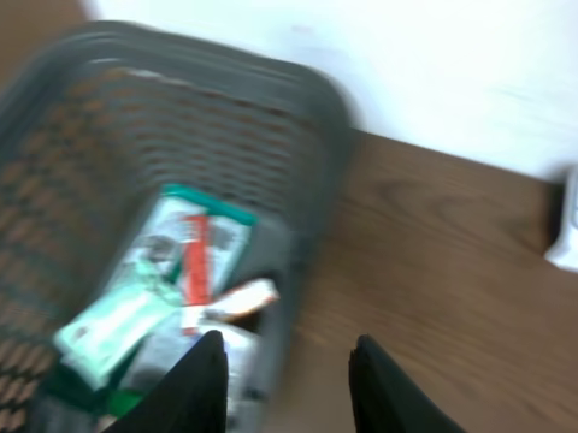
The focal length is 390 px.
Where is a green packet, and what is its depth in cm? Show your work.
Location: (95, 342)
Edges: (94, 301), (138, 343)
Size in the image = √((138 − 94)² + (343 − 301)²) = 61 px
Real size ≈ 7.5 cm
Distance = focal length × real size ÷ size in the image = 390 × 7.5 ÷ 61 = 48.0 cm
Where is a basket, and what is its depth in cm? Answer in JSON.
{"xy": [141, 108], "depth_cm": 43.1}
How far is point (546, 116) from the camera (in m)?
0.511
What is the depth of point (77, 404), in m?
0.443
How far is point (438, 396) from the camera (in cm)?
48.3
